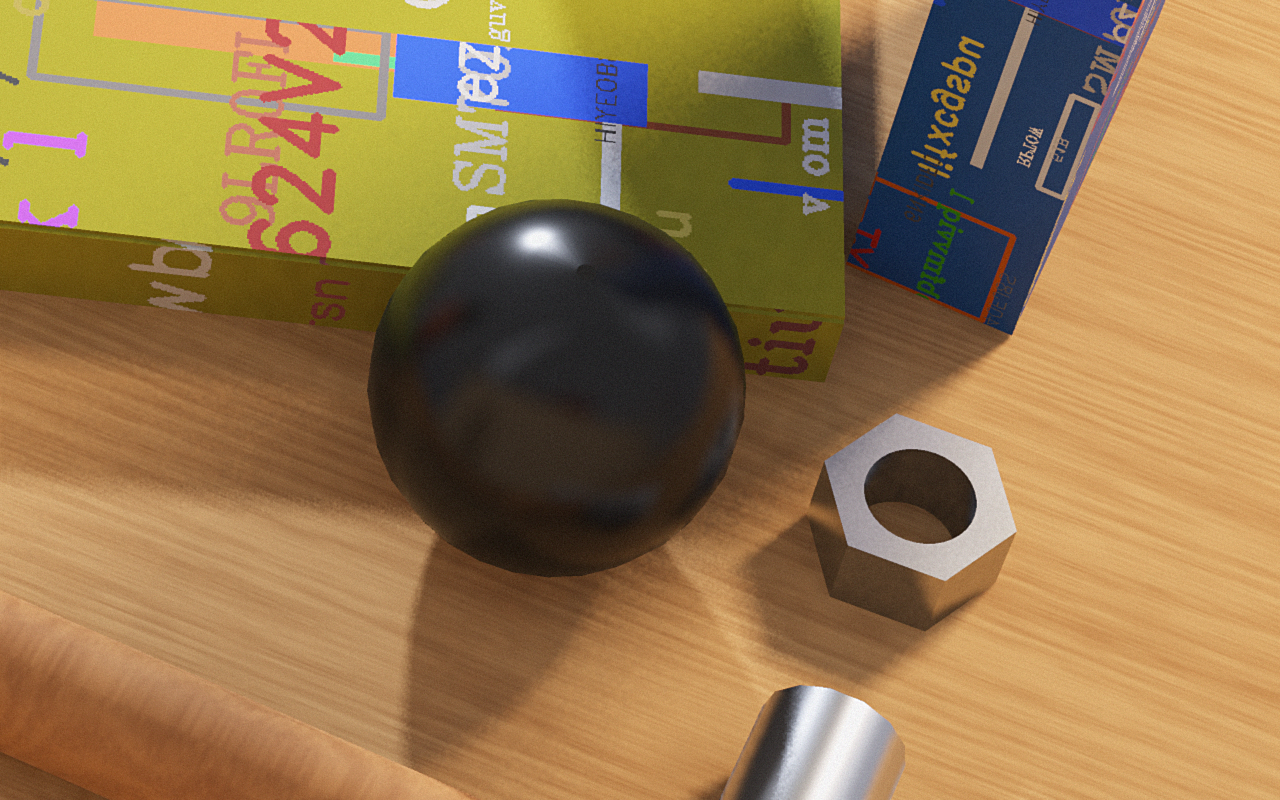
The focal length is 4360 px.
Q: For this image, determine the depth of the spot at (234, 554). In inches, please. Tell me briefly.
A: Depth: 30.7 in.
Q: Guess how far the nut at (928, 484) is from the lens. In inches, please. Tell me briefly.
A: Approximately 31.7 in.
Q: How far is the ball at (556, 387) to the nut at (928, 484), in inches? Tell me briefly.
A: About 3.8 in apart.
Q: Give an estimate of the distance between the spot at (518, 136) and the spot at (446, 374). In inches, please. Tell me briefly.
A: Looks like 3.6 in.
Q: Distance of the spot at (292, 179) relative to the spot at (1014, 572), in inches? Tell me briefly.
A: Close to 6.0 in.
Q: How far away from the viewer does the ball at (556, 387) sit, in inches? Tell me briefly.
A: Close to 29.0 in.
